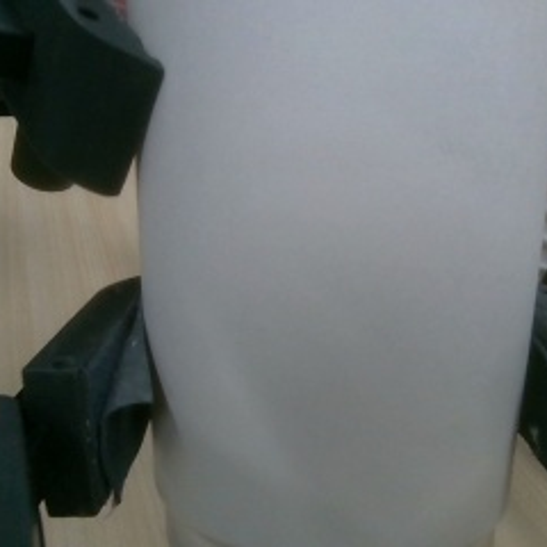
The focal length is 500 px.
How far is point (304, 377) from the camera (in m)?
0.066
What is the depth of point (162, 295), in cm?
7.3
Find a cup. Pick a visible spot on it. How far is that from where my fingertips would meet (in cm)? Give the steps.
Where the fingertips would meet: at (318, 302), depth: about 11.2 cm
Cup: at (343, 272), depth: about 6.2 cm
Forward = object depth - fingertip depth = 6.2 - 11.2 = -5.0 cm
Right of the fingertips: about -0.1 cm
Down from the fingertips: about -0.7 cm
Total distance = sqrt(forward^2 + right^2 + down^2) = sqrt((-5.0)^2 + (-0.1)^2 + (-0.7)^2) = 5.0 cm
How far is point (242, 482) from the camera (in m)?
0.072
